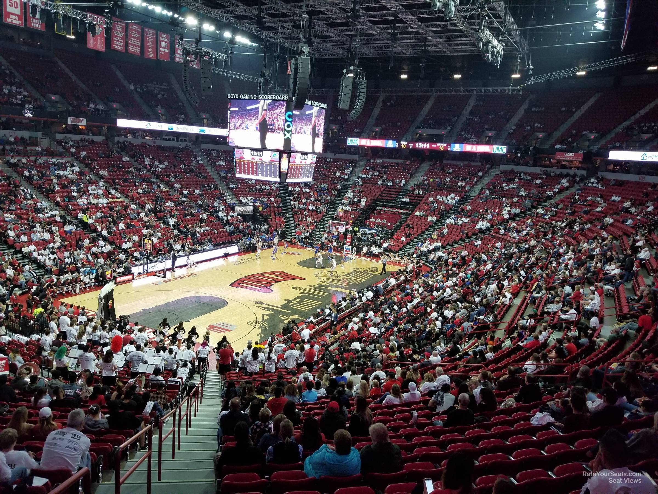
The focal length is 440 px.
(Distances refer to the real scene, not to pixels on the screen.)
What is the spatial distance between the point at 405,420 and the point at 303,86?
13798mm

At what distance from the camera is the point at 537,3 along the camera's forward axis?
25.5 meters

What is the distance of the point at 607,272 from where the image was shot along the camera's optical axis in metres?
14.3

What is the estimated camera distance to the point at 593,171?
1286 inches

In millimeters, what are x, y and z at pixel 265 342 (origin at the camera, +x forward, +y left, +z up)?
(16609, 2413, -3607)

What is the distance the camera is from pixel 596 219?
24641 millimetres

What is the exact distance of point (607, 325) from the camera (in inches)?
452

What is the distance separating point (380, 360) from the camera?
11.0 meters

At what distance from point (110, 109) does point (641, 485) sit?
1600 inches

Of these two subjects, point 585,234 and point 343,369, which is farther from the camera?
point 585,234

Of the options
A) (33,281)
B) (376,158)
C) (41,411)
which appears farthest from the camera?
(376,158)

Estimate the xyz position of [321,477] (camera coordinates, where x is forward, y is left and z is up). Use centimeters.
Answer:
(414, 7, -218)

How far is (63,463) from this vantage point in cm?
418

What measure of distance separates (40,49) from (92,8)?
16.8ft

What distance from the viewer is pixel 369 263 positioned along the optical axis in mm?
31172

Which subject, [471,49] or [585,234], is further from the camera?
[471,49]

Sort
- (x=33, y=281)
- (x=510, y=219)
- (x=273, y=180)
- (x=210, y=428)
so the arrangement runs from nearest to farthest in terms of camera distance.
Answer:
(x=210, y=428), (x=33, y=281), (x=273, y=180), (x=510, y=219)

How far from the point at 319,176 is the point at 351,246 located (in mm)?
14126

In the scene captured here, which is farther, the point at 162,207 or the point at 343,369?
the point at 162,207

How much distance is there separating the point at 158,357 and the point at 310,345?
4061 mm

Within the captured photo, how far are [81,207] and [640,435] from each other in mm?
28562

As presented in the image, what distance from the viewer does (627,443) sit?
4.26 meters

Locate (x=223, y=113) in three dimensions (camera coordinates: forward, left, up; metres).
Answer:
(45.34, 10.92, 13.76)
